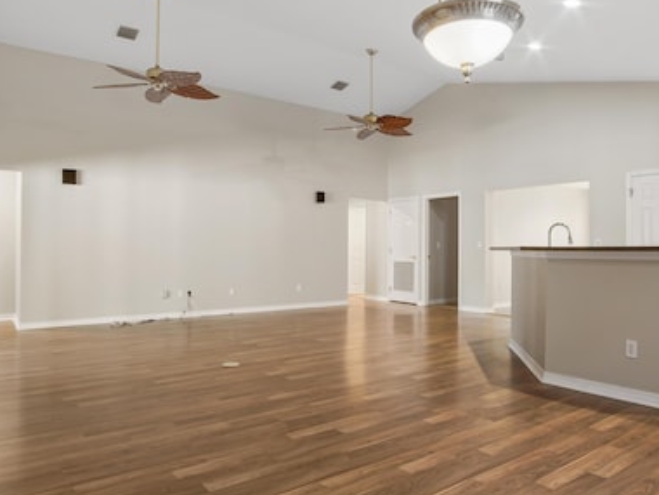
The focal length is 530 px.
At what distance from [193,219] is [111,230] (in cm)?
120

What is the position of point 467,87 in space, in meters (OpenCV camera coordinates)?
(2.39, -2.76, 8.93)

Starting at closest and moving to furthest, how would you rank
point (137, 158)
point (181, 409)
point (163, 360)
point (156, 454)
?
point (156, 454) → point (181, 409) → point (163, 360) → point (137, 158)

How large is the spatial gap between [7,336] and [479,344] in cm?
570

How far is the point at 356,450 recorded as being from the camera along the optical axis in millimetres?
2878

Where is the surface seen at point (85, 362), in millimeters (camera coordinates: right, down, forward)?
(-2313, 1086, 5168)

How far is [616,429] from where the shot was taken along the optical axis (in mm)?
3105

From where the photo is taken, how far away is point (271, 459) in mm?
2790

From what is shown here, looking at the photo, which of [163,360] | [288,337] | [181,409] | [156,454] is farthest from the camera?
[288,337]

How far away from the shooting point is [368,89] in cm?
912

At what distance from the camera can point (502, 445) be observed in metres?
2.90

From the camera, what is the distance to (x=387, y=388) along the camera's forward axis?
4.11m

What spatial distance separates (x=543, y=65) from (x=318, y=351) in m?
4.67

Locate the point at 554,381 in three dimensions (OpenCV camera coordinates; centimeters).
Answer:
(177, 105, 410)

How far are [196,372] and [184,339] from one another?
5.74ft

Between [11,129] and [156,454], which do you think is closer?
[156,454]

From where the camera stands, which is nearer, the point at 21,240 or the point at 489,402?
the point at 489,402

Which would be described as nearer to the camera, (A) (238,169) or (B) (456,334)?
(B) (456,334)

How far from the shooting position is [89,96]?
24.5ft

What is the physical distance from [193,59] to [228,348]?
4.27 meters

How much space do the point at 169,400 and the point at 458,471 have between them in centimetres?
221

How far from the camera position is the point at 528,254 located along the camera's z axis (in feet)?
16.4

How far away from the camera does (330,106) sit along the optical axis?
9.68 metres
